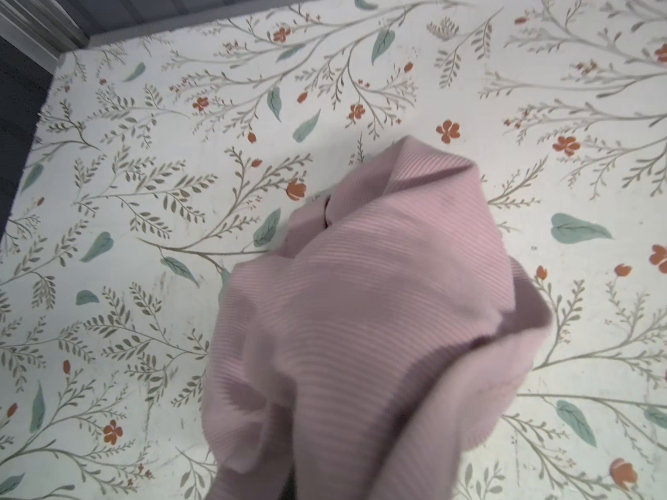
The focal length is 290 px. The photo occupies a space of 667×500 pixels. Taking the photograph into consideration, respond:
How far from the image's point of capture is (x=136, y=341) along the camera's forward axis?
21.5 centimetres

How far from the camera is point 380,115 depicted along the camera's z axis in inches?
8.58

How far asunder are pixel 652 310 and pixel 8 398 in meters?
0.435

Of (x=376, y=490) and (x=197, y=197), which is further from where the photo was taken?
(x=197, y=197)

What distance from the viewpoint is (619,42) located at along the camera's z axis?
0.191 m

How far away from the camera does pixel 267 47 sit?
26.0cm

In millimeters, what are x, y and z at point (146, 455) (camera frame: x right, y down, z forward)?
(-122, 126, 192)

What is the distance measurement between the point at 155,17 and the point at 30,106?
0.553 feet

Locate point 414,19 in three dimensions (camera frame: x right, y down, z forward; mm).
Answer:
(67, -177, 233)

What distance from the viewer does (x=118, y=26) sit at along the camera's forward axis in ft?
1.143

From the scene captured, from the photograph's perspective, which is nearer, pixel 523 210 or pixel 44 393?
pixel 523 210

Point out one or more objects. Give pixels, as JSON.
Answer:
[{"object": "pale pink cloth", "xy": [375, 305]}]

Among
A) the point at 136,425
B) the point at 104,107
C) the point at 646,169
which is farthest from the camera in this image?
the point at 104,107

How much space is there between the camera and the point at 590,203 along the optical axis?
0.170m

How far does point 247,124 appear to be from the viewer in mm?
243

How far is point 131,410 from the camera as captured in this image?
202 mm

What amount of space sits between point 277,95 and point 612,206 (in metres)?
0.249

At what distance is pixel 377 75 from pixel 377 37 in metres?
0.036
